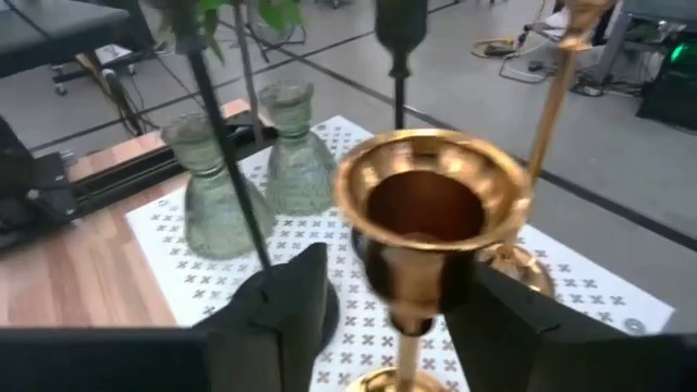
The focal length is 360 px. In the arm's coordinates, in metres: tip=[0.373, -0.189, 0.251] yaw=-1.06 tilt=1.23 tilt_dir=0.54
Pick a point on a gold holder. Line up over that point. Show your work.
Gold holder: pixel (425, 218)
Spot straight below the gripper: (384, 258)
Gap right in the image ≈ 0.010 m
Gap up in the image ≈ -0.005 m, ignoring height (the point only appears above the landing spot because of the viewpoint)
Image right, in the arm's axes = (cos(yaw), sin(yaw)) = (cos(-1.06), sin(-1.06)) = (0.489, -0.872)
Image up, in the arm's axes = (-sin(yaw), cos(yaw)) = (0.872, 0.489)
Move = gap right × image right + gap up × image up = 0.010 × (0.489, -0.872) + (-0.005) × (0.872, 0.489) = (0.001, -0.011) m
Goal = tip + move = (0.373, -0.189) + (0.001, -0.011) = (0.374, -0.200) m
Length of the move = √(0.001² + (-0.011)²) = 0.011 m
Already lined up (within 0.02 m)? 0.011 < 0.02, so yes
